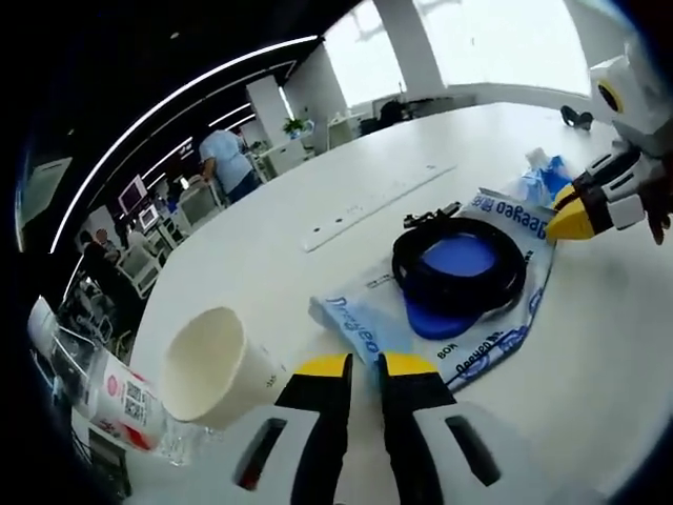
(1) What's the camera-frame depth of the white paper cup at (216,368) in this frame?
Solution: Approximately 0.103 metres
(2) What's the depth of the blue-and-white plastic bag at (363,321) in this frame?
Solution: Approximately 0.152 metres
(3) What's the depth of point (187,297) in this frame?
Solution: Approximately 0.304 metres
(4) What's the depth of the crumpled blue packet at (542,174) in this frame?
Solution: Approximately 0.163 metres
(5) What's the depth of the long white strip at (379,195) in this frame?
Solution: Approximately 0.332 metres
